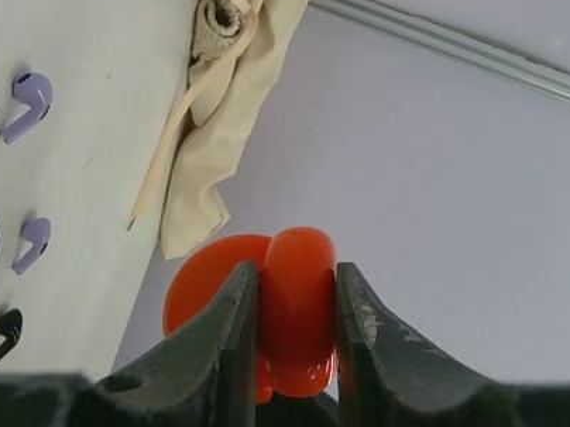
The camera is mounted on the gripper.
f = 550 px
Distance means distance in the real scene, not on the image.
From point (546, 45), how far is point (456, 272)? Tell me briefly.
distance from point (546, 45) to point (456, 272) is roughly 35.4 cm
Compute the norm of the vector from point (538, 57) to point (399, 16). Tell me briefly.
The distance separating point (538, 57) and point (399, 16) is roughly 21.9 cm.
I'd like the distance from the camera to point (546, 45). Tell me briefly.
The z-distance from the camera to point (546, 45) is 77.2 cm.
Hey, which is nearer the camera, point (484, 327) or point (52, 0)? Answer in a sentence.
Checking point (484, 327) against point (52, 0), the one with less depth is point (52, 0).
